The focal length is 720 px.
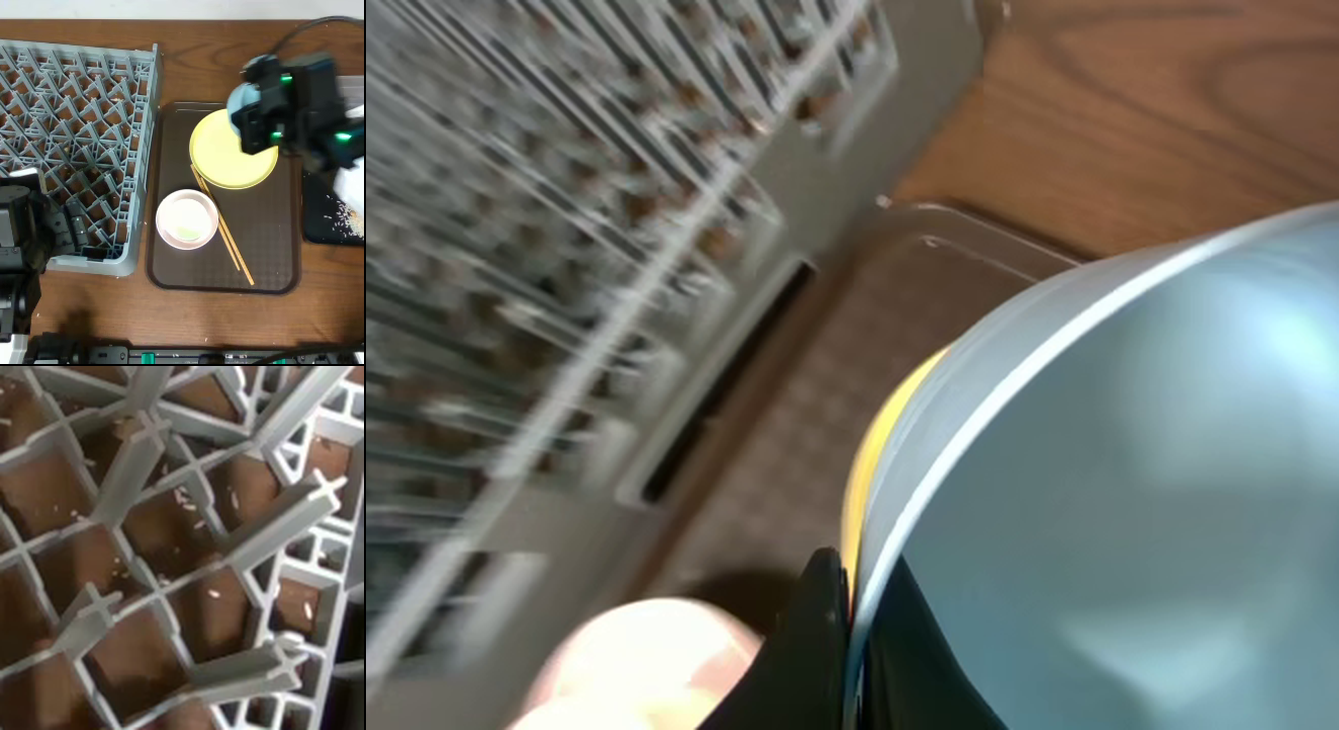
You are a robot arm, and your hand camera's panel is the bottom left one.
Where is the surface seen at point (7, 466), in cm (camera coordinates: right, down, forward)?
(-7.0, -3.3, 28.3)

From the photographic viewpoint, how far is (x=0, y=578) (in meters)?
0.27

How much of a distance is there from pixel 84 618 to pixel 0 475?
0.11m

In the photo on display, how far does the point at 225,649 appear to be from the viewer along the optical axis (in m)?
0.29

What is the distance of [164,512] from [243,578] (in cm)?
4.2

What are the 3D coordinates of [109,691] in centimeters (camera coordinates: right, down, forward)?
(-2.9, 5.5, 27.5)

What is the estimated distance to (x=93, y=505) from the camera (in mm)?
282

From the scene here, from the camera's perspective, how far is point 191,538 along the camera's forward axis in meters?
0.30

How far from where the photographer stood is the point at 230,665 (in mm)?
258

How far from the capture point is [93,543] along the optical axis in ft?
0.94

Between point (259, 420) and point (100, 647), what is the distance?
0.11m

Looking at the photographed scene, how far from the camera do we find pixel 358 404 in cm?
32.7

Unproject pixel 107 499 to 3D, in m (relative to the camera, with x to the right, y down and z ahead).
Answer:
(-0.028, -0.017, 0.259)

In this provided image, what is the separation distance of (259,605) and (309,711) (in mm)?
44

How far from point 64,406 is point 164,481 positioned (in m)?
0.05

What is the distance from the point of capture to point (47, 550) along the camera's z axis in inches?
11.04

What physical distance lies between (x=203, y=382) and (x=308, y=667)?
12.6cm

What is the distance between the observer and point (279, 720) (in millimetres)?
283
